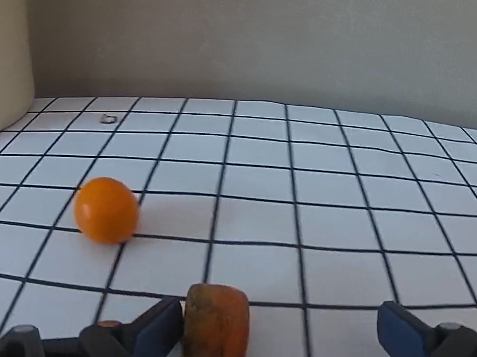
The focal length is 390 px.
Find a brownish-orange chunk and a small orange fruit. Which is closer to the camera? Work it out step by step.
Brownish-orange chunk: pixel (217, 313), depth ≈ 12.3 cm
Small orange fruit: pixel (106, 209), depth ≈ 18.0 cm
Comparison: 12.3 < 18.0
Closer: brownish-orange chunk
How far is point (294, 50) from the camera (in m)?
0.360
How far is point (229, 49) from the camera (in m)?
0.356
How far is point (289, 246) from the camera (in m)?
0.214
